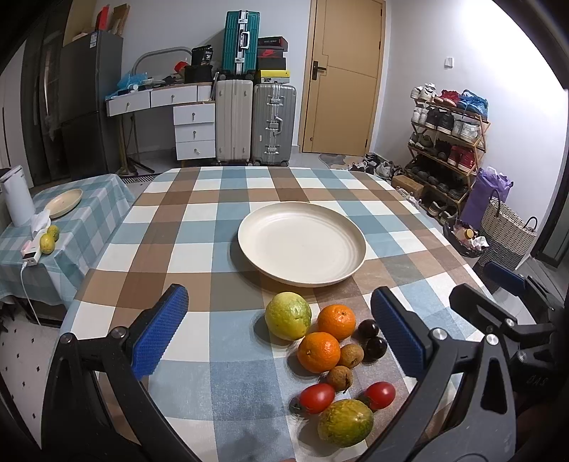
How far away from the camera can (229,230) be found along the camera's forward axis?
40.8 cm

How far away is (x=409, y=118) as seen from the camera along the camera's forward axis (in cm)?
205.5

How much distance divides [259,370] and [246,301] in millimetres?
101

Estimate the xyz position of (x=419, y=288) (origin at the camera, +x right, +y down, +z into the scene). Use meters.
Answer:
(0.242, 0.114, 0.309)

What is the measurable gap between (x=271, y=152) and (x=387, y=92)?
1996mm

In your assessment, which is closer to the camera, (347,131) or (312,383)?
(312,383)

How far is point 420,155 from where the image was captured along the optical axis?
1.789 meters

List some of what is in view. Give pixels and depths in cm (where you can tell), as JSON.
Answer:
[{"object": "guava", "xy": [287, 315], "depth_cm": 21.8}, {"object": "longan", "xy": [350, 356], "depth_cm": 19.3}, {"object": "cream plate", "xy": [248, 245]}, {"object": "checked tablecloth", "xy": [199, 337], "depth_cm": 22.5}, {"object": "mottled green-orange fruit", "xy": [346, 422]}]

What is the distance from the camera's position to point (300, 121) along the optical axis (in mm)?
2473

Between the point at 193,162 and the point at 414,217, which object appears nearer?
the point at 414,217

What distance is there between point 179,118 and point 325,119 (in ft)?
5.732

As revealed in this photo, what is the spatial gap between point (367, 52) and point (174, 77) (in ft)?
7.818

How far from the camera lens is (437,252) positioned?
0.392 metres

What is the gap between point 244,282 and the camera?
30.8 centimetres

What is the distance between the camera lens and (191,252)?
349 mm

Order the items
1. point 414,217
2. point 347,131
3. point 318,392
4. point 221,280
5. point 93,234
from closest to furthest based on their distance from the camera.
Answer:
point 318,392
point 221,280
point 414,217
point 93,234
point 347,131

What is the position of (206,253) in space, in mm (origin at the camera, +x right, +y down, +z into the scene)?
(-121, 52, 349)

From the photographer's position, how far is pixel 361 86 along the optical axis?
2.317 m
